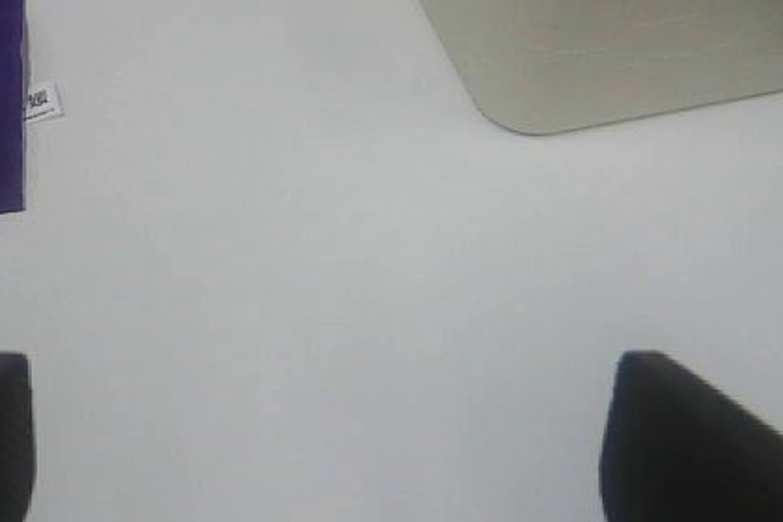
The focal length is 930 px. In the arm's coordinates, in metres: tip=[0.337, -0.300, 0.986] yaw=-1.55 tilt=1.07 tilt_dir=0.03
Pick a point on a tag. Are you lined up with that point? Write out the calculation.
Tag: pixel (45, 107)
Spot straight below the gripper: below the picture
Error right in the picture ≈ -0.134 m
Error up in the picture ≈ 0.278 m
Picture right, in the arm's axes = (cos(yaw), sin(yaw)) = (cos(-1.55), sin(-1.55)) = (0.021, -1.000)
Picture up, in the arm's axes = (-sin(yaw), cos(yaw)) = (1.000, 0.021)
Move = error right × picture right + error up × picture up = -0.134 × (0.021, -1.000) + 0.278 × (1.000, 0.021) = (0.275, 0.140) m
New position = tip + move = (0.337, -0.300) + (0.275, 0.140) = (0.612, -0.160) m
Length of the move = √(0.275² + 0.140²) = 0.309 m
Lined up (within 0.02 m)? 0.309 ≥ 0.02, so no
